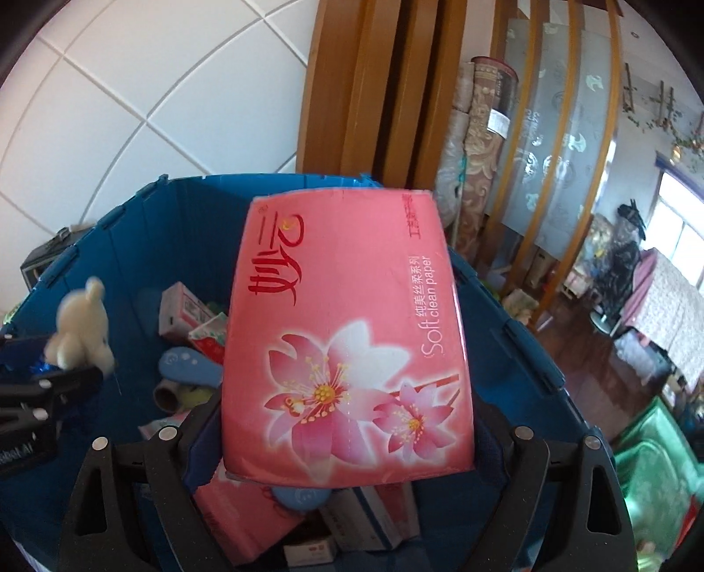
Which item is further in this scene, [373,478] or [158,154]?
[158,154]

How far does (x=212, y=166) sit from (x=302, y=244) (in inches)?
27.57

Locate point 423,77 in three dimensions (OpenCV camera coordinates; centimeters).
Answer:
(22.3, -65.2, 58.0)

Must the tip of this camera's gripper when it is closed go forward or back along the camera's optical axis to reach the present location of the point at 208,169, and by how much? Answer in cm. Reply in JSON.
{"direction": "forward", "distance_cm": 48.2}

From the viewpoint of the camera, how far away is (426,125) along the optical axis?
27.85 inches

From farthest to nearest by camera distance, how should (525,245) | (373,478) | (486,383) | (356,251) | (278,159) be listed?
(525,245) → (278,159) → (486,383) → (356,251) → (373,478)

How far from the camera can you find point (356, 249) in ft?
0.354

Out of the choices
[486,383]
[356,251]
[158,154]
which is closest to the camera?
[356,251]

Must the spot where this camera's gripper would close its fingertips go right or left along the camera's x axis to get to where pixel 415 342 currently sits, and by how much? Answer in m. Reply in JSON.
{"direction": "right", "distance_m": 0.023}

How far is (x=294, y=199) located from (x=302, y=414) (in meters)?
0.092

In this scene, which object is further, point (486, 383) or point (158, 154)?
point (158, 154)

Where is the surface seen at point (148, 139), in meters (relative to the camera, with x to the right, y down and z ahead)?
(-0.510, -0.406, 0.461)

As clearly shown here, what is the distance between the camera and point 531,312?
103.2 centimetres

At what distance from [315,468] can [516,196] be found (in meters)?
1.334

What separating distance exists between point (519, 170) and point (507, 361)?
119.8cm

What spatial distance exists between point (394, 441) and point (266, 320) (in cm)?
6.3

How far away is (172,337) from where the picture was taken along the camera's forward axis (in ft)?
1.086

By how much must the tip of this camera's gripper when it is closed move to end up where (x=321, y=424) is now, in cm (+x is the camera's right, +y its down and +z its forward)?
(-1.0, 0.6, -4.5)

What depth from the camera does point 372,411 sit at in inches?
3.36

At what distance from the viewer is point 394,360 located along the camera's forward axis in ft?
0.301

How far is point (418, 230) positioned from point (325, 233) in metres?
0.039

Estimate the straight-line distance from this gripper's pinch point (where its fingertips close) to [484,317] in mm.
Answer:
117

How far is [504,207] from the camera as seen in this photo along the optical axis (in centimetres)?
108.0

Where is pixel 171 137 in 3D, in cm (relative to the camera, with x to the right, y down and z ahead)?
(-45.4, -41.6, 49.9)

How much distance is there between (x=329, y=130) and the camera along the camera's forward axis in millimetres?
624

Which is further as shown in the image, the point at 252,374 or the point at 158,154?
the point at 158,154

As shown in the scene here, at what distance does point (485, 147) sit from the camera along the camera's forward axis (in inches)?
31.81
